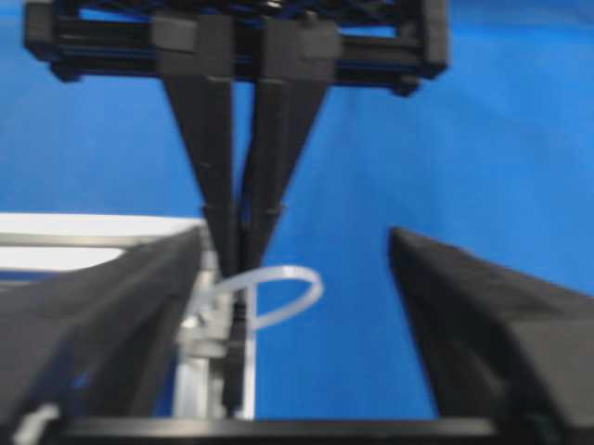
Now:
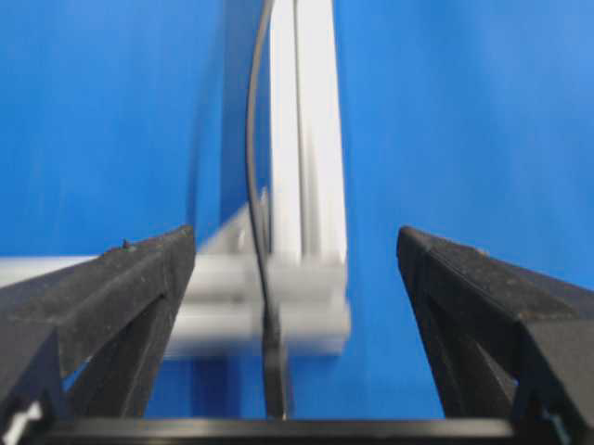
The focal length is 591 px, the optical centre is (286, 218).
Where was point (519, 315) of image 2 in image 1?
on the gripper
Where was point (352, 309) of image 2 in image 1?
out of view
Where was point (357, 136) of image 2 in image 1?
out of view
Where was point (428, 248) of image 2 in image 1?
on the gripper
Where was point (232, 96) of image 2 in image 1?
out of view
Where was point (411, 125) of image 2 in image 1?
out of view
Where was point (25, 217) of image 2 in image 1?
out of view
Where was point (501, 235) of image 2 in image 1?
out of view
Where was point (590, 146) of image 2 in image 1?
out of view
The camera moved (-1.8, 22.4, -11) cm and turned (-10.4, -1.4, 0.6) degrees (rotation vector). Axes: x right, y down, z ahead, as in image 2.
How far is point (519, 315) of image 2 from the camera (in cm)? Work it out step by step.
In image 1: it moves with the camera, so can't triangulate
Depth: about 8.6 cm
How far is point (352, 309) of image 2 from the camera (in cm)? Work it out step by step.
In image 1: out of view, so can't triangulate
Depth: about 24.7 cm
